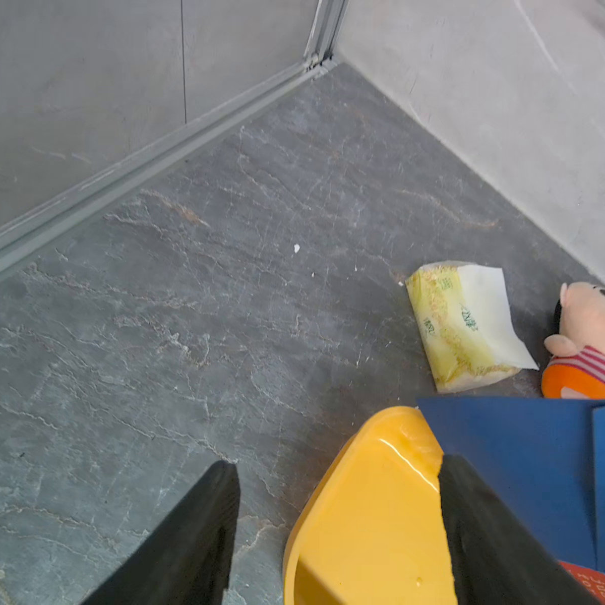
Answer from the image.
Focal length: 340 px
Q1. In image coordinates, is the yellow tissue pack seen at column 464, row 327 located right or left of the box seen at column 370, row 523?
A1. right

Q2. Which way along the image's horizontal axis does the yellow tissue pack seen at column 464, row 327 need to go to meet the plush doll seen at column 599, row 335? Reply with left or right.
A2. right

Q3. Toward the yellow tissue pack seen at column 464, row 327, does the box seen at column 370, row 523 need to move up or down in the image?
A3. up

Q4. As seen in the frame, should the plush doll seen at column 599, row 335 be carried up or down to reach the box seen at column 370, row 523?
A4. down

Q5. If we drive the gripper forward 590 millimeters, do the fingertips stop short of the point where they'd be even with the plush doll seen at column 599, row 335? Answer yes or no.
A5. no

